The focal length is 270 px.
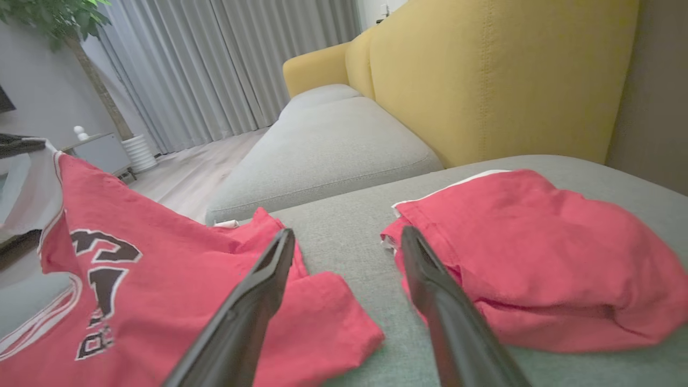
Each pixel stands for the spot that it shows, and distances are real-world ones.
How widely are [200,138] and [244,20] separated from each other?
151.5cm

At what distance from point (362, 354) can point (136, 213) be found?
259mm

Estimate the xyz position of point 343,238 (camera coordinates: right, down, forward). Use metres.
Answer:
(-0.001, 0.026, 0.283)

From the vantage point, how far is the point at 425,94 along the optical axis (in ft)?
2.231

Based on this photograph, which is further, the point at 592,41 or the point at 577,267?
the point at 592,41

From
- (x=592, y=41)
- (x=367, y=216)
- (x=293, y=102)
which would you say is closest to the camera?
(x=367, y=216)

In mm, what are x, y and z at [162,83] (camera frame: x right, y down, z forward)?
(-2194, -1585, 3127)

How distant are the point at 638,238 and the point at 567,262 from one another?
5.3 centimetres

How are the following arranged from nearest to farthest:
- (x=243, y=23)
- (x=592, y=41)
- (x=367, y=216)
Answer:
(x=367, y=216) < (x=592, y=41) < (x=243, y=23)

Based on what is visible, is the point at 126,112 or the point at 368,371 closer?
the point at 368,371

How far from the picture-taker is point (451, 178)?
38.1cm

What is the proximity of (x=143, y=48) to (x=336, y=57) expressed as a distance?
2358 mm

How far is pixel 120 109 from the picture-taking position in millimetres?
2993

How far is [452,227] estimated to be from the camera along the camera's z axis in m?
0.207

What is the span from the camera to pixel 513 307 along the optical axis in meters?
0.152

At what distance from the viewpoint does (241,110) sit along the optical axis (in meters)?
3.344

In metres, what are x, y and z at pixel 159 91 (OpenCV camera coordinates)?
(-2.250, -1.510, 3.161)

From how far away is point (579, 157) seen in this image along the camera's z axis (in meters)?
0.514

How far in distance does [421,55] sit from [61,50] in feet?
11.820

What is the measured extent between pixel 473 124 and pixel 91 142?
9.604ft

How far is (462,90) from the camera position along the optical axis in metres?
0.508

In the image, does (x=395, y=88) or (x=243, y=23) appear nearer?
(x=395, y=88)

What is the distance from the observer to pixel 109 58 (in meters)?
2.951
